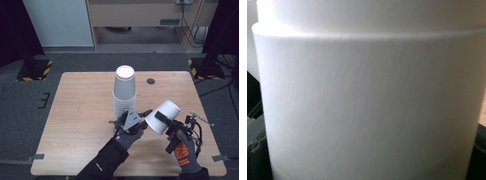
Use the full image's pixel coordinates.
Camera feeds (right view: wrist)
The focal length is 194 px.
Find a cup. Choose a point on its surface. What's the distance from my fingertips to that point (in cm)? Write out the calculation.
Where the fingertips would meet: at (359, 117), depth ~ 11.2 cm
Cup: at (370, 125), depth ~ 4.7 cm
Ahead = object depth - fingertip depth = 4.7 - 11.2 = -6.5 cm
Right of the fingertips ~ -0.3 cm
Down from the fingertips ~ -0.2 cm
Total distance = sqrt(ahead**2 + right**2 + down**2) = sqrt((-6.5)**2 + (-0.3)**2 + (-0.2)**2) = 6.5 cm
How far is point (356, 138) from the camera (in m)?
0.049
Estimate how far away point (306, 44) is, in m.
0.043
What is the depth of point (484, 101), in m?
0.309
